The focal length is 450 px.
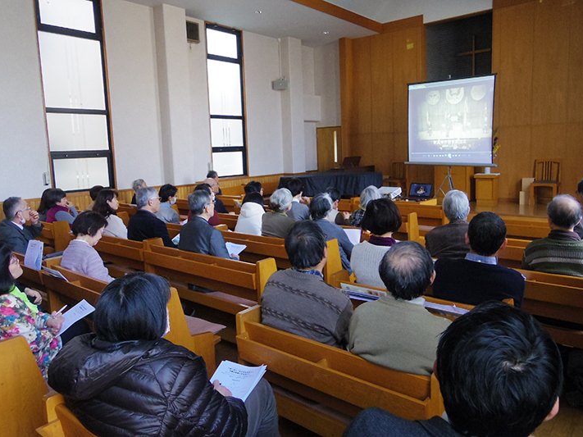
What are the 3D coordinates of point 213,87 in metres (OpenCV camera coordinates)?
(-1.56, -2.64, 9.07)

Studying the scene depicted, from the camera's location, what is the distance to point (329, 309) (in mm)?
1776

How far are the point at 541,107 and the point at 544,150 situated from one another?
75 cm

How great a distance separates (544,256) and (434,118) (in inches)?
237

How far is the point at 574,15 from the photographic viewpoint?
24.3ft

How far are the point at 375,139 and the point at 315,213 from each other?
7.57m

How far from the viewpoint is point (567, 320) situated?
217 centimetres

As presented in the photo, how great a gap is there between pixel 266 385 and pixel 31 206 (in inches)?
238

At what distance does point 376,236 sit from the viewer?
2.52 meters

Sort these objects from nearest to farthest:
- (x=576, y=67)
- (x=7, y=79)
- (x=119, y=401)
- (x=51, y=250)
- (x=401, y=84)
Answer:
1. (x=119, y=401)
2. (x=51, y=250)
3. (x=7, y=79)
4. (x=576, y=67)
5. (x=401, y=84)

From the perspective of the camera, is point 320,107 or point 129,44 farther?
point 320,107

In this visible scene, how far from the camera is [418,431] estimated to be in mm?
824

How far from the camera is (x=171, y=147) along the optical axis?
7983 mm

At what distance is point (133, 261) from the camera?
11.7 ft

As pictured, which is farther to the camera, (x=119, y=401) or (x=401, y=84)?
(x=401, y=84)

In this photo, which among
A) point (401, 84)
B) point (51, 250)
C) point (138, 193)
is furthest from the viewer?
point (401, 84)

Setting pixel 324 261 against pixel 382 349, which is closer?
pixel 382 349

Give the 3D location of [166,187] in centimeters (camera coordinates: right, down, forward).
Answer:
(-143, -36, 520)

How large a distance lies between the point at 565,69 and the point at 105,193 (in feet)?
24.9

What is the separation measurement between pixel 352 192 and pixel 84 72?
4.99 metres

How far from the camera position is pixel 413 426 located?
0.84 meters

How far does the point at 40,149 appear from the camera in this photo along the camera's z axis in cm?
659

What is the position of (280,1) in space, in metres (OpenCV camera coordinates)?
(-0.19, -3.68, 7.64)
